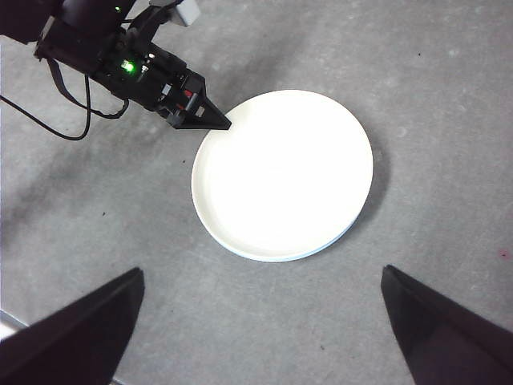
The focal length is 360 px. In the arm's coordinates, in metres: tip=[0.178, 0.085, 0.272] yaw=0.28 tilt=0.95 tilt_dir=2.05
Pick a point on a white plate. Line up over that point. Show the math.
White plate: pixel (280, 172)
Where the gripper would land: (337, 365)
Error right in the image ≈ -0.043 m
Error up in the image ≈ 0.209 m
Image right, in the arm's axes = (cos(yaw), sin(yaw)) = (cos(0.28), sin(0.28)) = (0.961, 0.276)
Image up, in the arm's axes = (-sin(yaw), cos(yaw)) = (-0.276, 0.961)
Move = error right × image right + error up × image up = -0.043 × (0.961, 0.276) + 0.209 × (-0.276, 0.961) = (-0.099, 0.189) m
Target = tip + move = (0.178, 0.085) + (-0.099, 0.189) = (0.079, 0.274) m
Distance to move = √((-0.099)² + 0.189²) = 0.213 m
Lined up already (within 0.02 m)? 0.213 ≥ 0.02, so no
